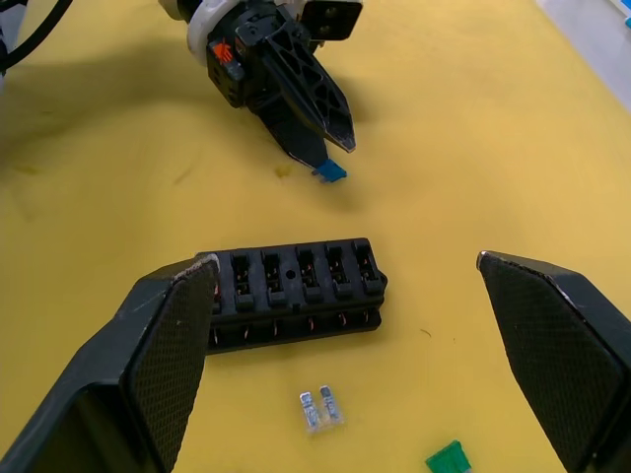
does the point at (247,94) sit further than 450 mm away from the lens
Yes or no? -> no
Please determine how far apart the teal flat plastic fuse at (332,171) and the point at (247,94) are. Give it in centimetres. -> About 7.3 cm apart.
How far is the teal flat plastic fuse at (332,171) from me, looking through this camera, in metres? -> The teal flat plastic fuse at (332,171) sits about 0.256 m away.
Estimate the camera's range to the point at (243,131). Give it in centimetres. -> Maybe 27.0 cm.
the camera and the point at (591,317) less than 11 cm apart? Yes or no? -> yes
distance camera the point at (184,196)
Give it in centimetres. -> About 23.4 cm from the camera.
